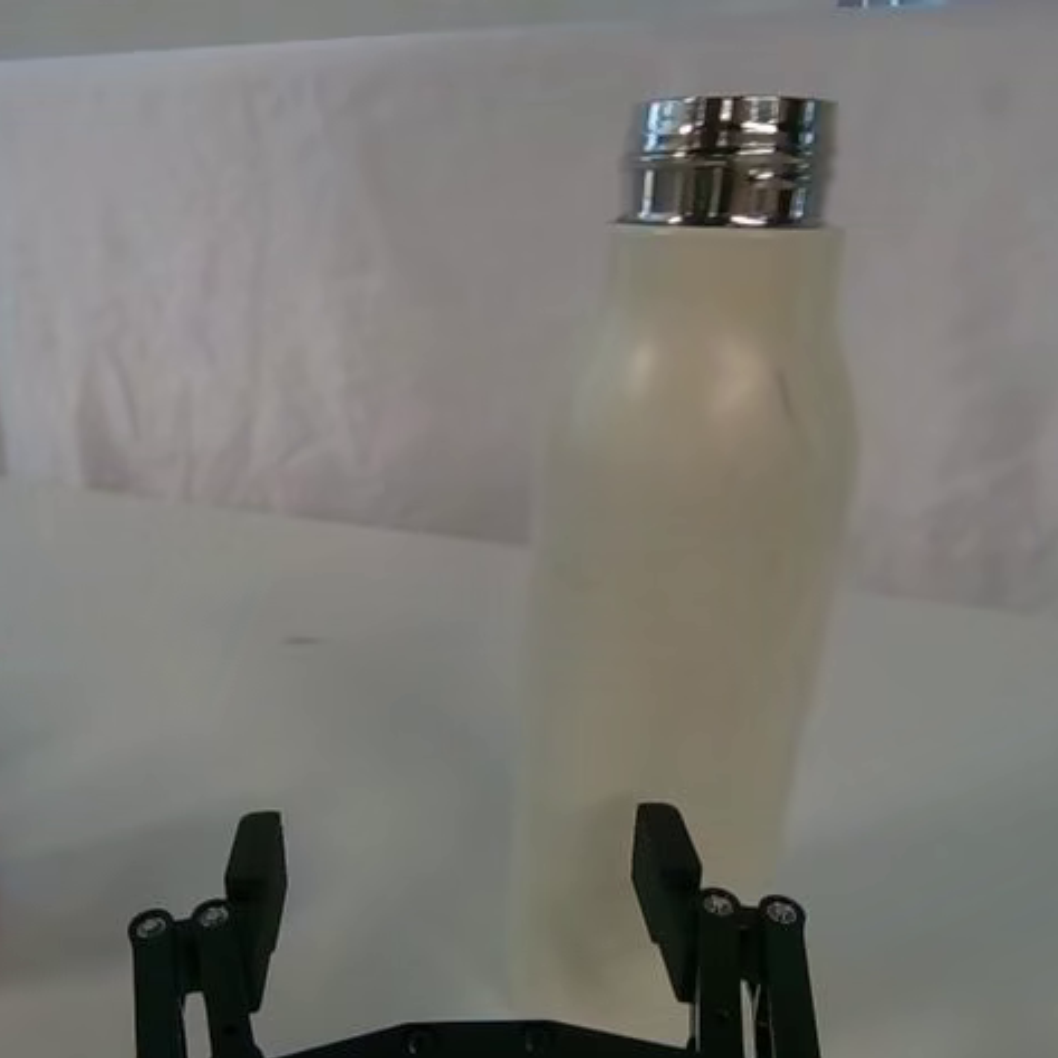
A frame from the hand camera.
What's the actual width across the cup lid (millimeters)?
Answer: 23
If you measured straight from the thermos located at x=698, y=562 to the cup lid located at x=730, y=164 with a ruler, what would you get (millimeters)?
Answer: 75
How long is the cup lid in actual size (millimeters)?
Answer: 37
